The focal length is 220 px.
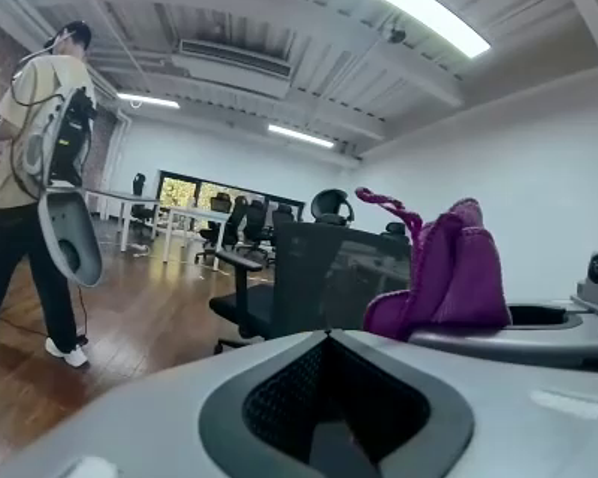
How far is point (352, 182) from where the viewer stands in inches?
192.45

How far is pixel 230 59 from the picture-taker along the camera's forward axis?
2.187 m

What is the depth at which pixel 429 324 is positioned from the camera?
0.092m

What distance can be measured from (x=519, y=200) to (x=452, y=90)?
1.433 meters

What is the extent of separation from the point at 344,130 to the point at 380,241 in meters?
4.382

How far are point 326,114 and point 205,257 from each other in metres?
3.063

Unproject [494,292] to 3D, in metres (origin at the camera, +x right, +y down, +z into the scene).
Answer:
(0.092, 0.027, 0.085)

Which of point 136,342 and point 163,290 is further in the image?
point 163,290

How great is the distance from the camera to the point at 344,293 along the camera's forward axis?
58.5 cm

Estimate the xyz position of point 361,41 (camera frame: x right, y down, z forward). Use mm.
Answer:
(542, -1857, 1623)

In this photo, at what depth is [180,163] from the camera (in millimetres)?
4537

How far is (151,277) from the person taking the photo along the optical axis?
232.3 cm

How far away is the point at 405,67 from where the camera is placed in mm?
1710

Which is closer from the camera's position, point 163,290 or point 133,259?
point 163,290

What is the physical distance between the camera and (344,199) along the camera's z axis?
1083 millimetres

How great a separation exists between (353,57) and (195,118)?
11.028ft

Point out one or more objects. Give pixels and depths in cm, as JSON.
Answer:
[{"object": "purple cloth", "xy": [449, 275], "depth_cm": 9.6}]

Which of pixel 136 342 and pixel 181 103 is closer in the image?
pixel 136 342
